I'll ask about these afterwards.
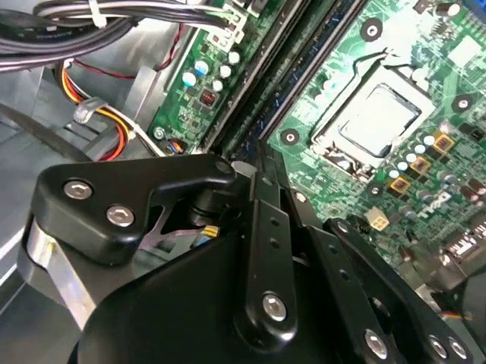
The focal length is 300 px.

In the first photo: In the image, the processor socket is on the right.
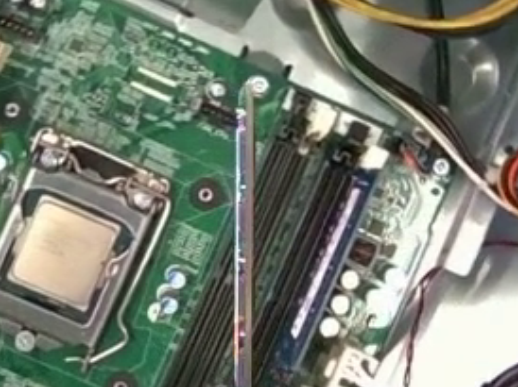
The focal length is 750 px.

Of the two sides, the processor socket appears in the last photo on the left.
